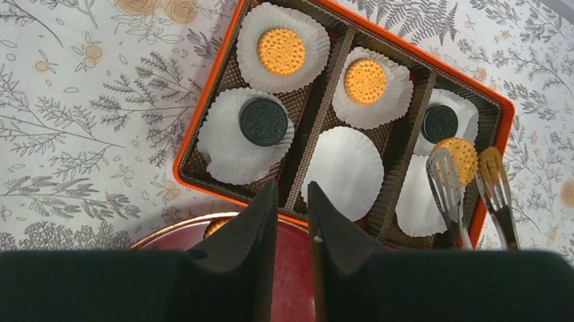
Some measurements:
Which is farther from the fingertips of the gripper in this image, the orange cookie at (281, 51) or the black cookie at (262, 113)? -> The orange cookie
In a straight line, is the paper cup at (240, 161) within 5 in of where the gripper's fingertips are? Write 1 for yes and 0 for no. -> 0
